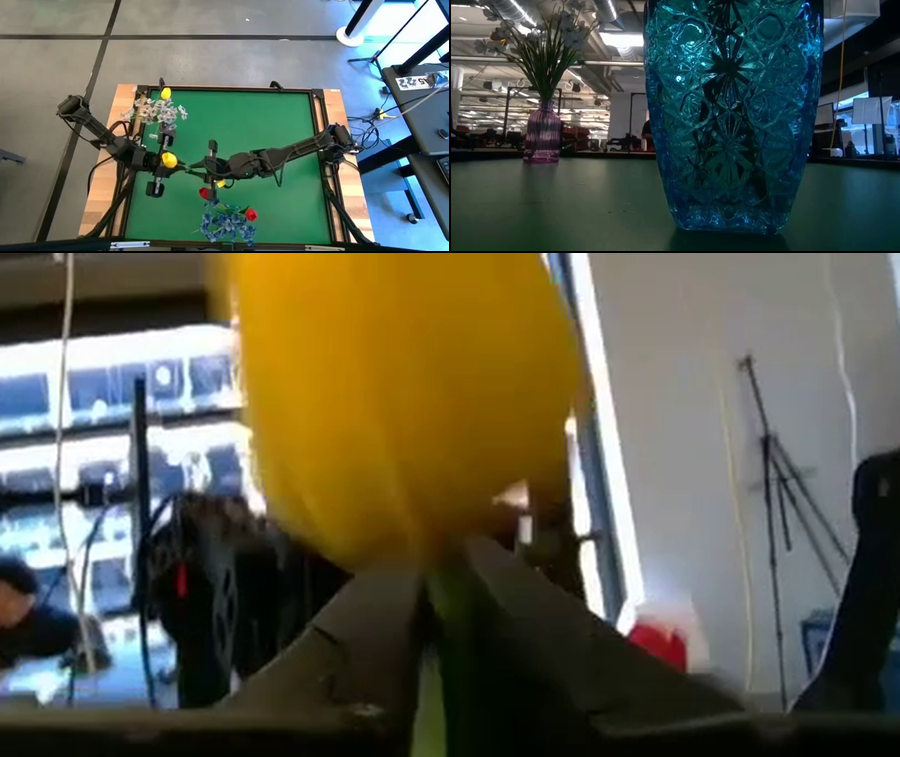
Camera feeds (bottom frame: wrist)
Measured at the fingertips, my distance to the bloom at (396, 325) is 3.7 cm.
